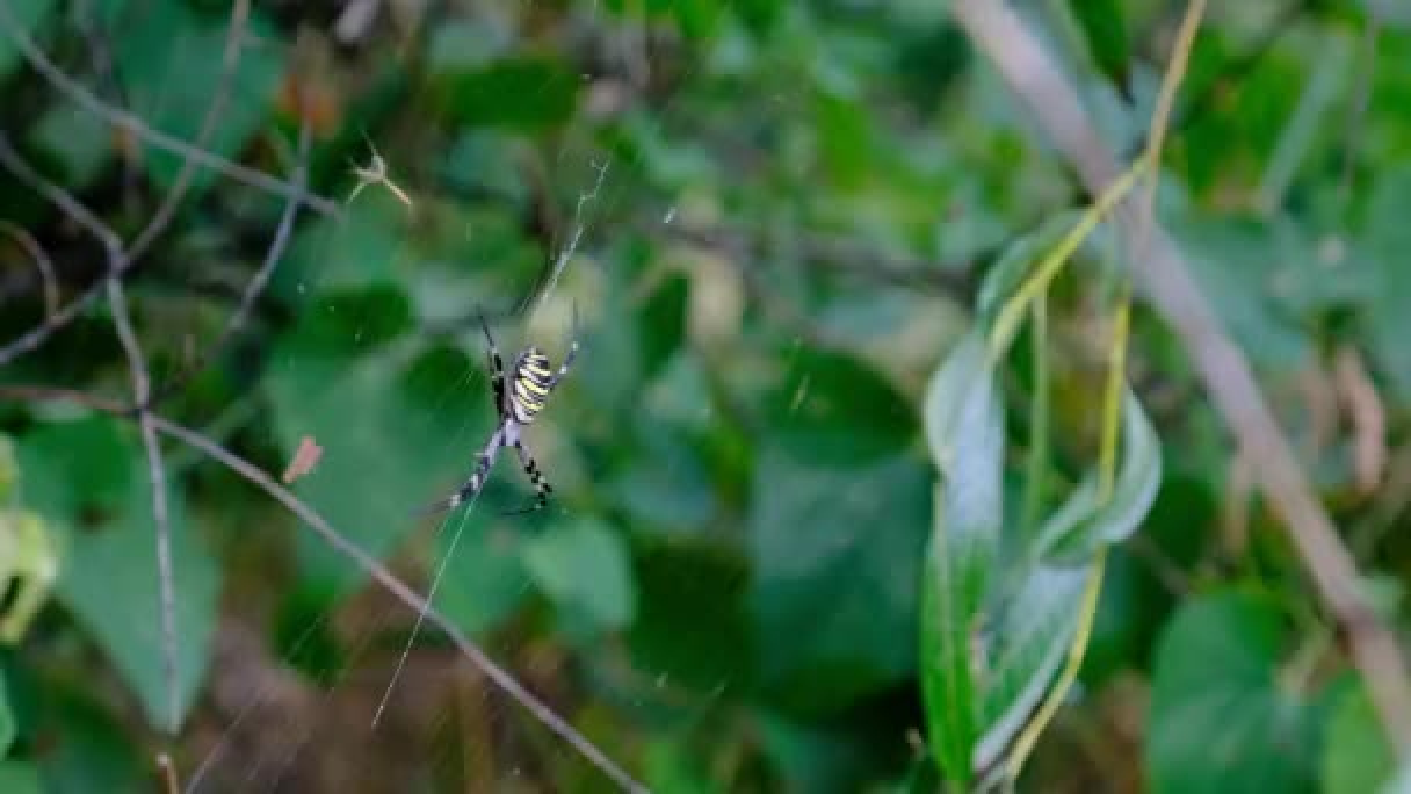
the surface at <370, 242> to the green leaf located at <959, 546> depth separation: 85 millimeters
sensor-to-large green leaf located at <121, 556> distance: 455 millimeters
the bare twig located at <154, 493> camera distance: 408 millimeters
lens-to-surface at <138, 551> distance: 456 millimeters
line length the green leaf located at <959, 546> to the bare twig located at <154, 493>: 133 millimeters
